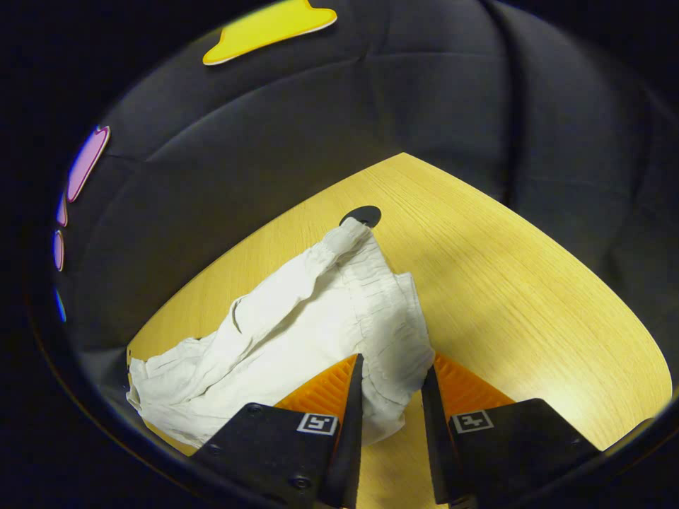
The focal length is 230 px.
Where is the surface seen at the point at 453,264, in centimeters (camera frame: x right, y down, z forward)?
(8.3, 0.8, 14.9)

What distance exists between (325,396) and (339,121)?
0.300 metres

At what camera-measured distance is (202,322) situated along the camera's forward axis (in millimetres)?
246

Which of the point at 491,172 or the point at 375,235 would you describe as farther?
the point at 491,172

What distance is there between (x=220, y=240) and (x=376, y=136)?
0.277 meters

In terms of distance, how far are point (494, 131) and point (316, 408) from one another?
45.2 cm

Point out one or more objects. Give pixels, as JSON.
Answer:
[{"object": "trousers", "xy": [285, 339]}]

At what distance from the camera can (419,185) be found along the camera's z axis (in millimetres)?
227

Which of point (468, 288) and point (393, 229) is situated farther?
point (393, 229)

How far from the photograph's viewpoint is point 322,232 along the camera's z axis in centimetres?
25.0

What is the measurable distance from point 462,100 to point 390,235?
0.270 meters

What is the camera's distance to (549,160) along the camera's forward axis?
215mm

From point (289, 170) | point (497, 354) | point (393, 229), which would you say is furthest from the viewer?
point (289, 170)

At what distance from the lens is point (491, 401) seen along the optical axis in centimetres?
5.7

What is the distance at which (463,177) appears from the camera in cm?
34.6

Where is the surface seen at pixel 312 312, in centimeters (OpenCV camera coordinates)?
(-2.2, 5.0, 16.8)

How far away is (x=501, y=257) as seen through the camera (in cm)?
13.2

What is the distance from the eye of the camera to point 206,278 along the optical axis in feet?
1.011
